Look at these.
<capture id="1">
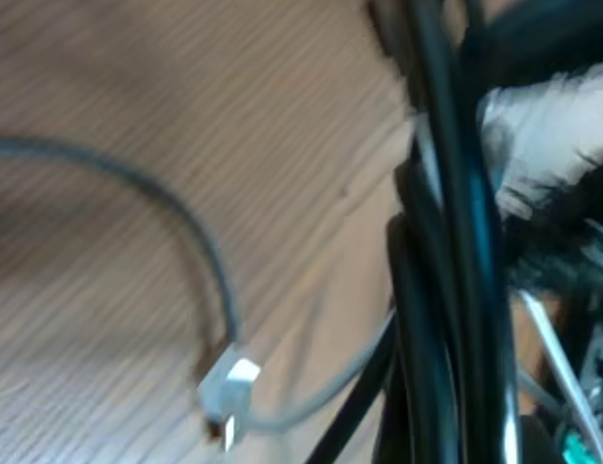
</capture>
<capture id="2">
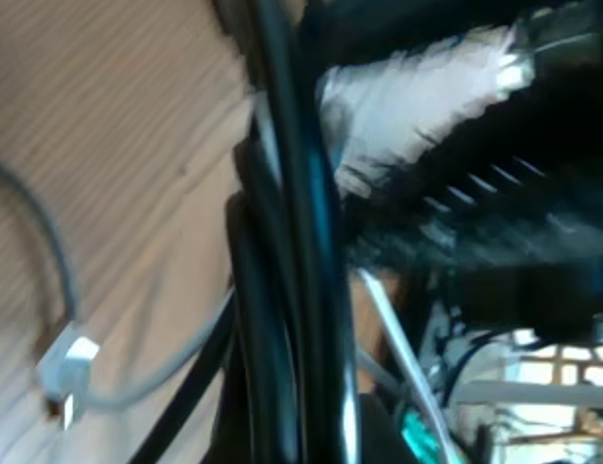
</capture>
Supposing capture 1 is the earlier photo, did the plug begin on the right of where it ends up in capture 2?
yes
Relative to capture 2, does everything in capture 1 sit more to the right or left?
right
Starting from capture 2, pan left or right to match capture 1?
left
